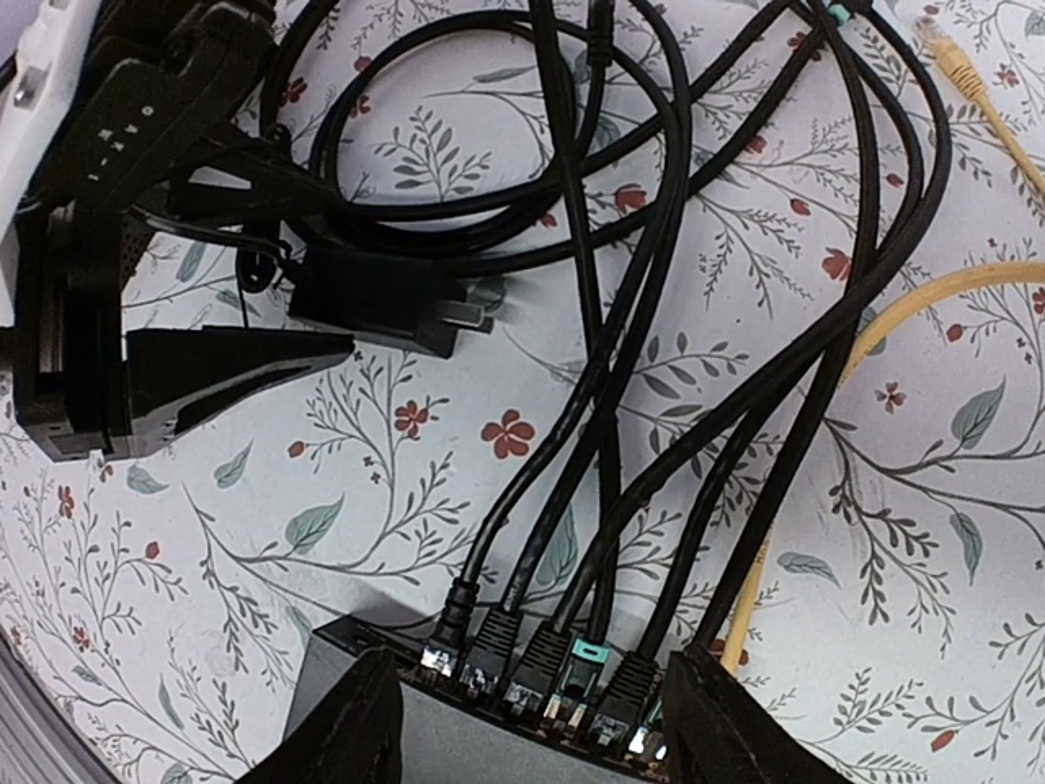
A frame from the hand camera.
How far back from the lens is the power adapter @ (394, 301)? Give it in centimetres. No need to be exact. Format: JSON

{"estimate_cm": 17}

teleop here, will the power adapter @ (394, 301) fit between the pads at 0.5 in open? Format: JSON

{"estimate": false}

